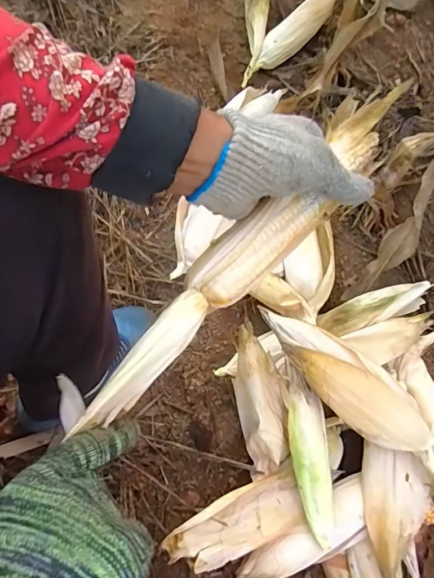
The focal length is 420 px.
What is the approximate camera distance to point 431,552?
599mm

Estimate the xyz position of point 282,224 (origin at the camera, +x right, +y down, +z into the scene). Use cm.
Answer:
(4.9, -4.9, 31.5)

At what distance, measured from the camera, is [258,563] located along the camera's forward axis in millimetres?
546

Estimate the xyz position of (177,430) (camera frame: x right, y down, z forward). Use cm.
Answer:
(-6.4, 22.8, 67.2)

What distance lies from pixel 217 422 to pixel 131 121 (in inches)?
20.72

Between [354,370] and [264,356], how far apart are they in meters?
0.120

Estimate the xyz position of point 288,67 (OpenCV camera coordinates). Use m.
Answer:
(0.142, -0.440, 0.832)

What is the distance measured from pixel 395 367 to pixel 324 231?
24.2 cm

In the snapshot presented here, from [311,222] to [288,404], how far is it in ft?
1.132

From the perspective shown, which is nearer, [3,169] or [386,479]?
[3,169]

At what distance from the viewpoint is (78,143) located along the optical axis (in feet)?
0.733

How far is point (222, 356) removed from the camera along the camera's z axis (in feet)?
2.231

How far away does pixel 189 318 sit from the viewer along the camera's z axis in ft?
1.023

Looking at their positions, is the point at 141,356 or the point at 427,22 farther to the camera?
the point at 427,22

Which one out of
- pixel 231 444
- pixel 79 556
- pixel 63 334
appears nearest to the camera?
pixel 79 556

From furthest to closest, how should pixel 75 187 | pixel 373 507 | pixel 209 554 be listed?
pixel 373 507, pixel 209 554, pixel 75 187

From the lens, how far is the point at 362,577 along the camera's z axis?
585mm

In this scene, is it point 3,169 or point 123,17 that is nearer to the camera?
point 3,169

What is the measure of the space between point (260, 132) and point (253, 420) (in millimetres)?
406

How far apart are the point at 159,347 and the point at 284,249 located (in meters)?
0.120

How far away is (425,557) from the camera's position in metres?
0.595

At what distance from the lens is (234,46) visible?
2.921 ft

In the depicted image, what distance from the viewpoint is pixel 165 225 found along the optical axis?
744 mm
